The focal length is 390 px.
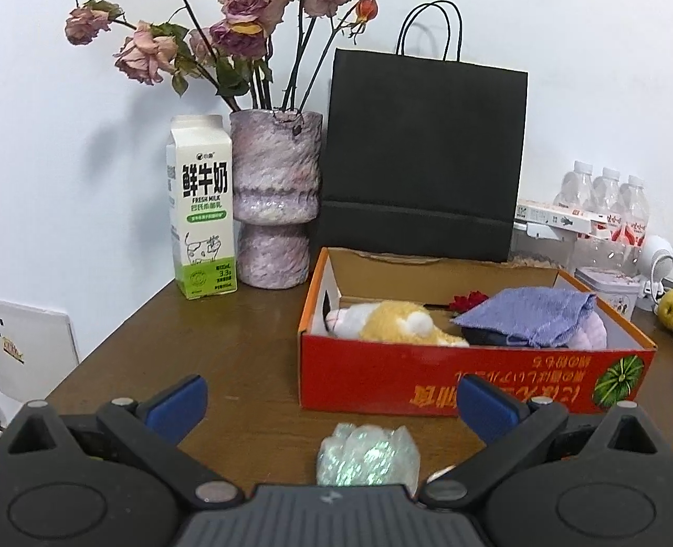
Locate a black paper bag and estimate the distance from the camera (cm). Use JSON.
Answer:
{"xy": [421, 162], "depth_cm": 47.1}

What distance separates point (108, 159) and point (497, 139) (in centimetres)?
63.7

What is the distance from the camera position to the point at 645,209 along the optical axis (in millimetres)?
522

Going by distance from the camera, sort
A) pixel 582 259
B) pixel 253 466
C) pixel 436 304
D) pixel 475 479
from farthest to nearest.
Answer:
pixel 582 259
pixel 436 304
pixel 253 466
pixel 475 479

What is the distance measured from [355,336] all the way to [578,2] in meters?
0.67

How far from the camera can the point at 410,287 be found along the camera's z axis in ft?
1.64

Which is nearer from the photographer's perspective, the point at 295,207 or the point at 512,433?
the point at 512,433

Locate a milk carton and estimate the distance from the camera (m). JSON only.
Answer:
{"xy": [201, 204], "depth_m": 0.458}

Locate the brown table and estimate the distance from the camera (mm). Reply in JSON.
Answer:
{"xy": [240, 351], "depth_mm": 381}

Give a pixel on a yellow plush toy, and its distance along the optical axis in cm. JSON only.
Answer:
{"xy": [395, 322], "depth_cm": 29.1}

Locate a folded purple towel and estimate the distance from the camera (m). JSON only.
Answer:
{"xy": [529, 312], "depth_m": 0.358}

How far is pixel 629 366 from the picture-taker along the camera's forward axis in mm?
274

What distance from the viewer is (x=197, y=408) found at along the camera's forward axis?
0.408 ft

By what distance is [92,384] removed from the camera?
29.9 centimetres

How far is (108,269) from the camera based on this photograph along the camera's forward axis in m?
0.67

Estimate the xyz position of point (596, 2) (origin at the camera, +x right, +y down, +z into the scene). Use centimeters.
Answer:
(45.4, -47.5, 44.5)

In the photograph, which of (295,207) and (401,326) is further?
(295,207)

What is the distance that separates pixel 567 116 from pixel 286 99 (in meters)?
0.45

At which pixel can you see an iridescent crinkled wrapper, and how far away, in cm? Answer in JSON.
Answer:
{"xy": [367, 456], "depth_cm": 19.2}

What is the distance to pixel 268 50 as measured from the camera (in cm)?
39.2

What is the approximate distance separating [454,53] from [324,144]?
25.8 centimetres

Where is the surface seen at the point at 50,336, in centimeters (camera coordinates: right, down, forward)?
(-67.0, 14.4, 73.2)

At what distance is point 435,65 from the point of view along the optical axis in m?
0.43
